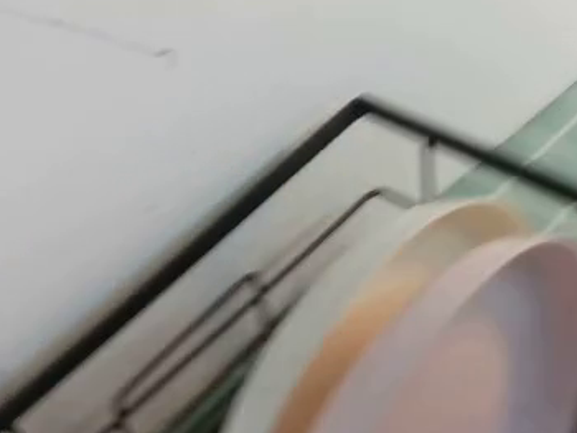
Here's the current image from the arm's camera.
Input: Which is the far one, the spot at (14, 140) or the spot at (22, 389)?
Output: I think the spot at (22, 389).
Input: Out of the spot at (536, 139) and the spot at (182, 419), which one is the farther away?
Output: The spot at (536, 139), it's more distant.
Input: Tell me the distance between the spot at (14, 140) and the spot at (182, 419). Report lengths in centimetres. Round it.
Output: Roughly 20 cm.
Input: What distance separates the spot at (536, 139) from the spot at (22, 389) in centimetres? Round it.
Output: approx 39 cm
